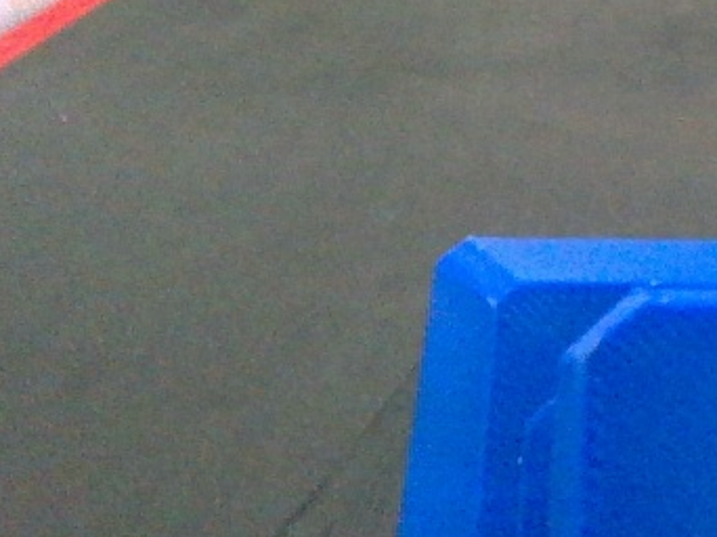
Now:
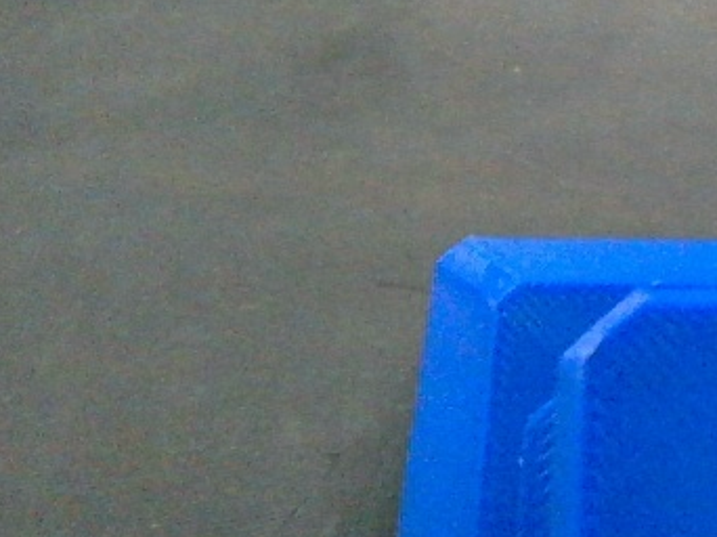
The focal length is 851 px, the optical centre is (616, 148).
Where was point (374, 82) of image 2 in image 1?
[714, 62]
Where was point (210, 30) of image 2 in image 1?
[567, 4]
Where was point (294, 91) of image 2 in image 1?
[646, 61]
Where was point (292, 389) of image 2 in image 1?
hidden
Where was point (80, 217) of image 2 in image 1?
[496, 139]
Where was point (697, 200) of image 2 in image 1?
out of view
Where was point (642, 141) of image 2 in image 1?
out of view
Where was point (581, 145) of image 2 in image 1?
out of view
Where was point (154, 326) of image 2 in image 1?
[570, 229]
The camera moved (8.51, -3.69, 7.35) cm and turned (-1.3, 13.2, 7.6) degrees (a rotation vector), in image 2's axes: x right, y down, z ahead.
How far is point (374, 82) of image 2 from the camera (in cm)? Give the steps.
Match in image 1: (714, 62)
Lens distortion: small
Corrected for the turn = (714, 62) rotated by (1.3, -13.2, -7.6) degrees = (504, 43)
Shift in x = 504 - 374 = 130 px
Pixels from centre = 504 - 616 = -112 px
Depth = (focal length * move right - pixels from centre * move ahead) / shift = (851 * 8.51 - (-112) * 7.35) / 130 = (7242.01 - (-823.2)) / 130 = 8065.21 / 130 = 62.0 cm
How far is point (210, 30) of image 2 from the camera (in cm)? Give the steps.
Match in image 1: (567, 4)
Lens distortion: small
Corrected for the turn = (567, 4) rotated by (1.3, -13.2, -7.6) degrees = (343, -1)
Shift in x = 343 - 210 = 133 px
Pixels from centre = 343 - 616 = -273 px
Depth = (focal length * move right - pixels from centre * move ahead) / shift = (851 * 8.51 - (-273) * 7.35) / 133 = (7242.01 - (-2006.55)) / 133 = 9248.56 / 133 = 69.5 cm
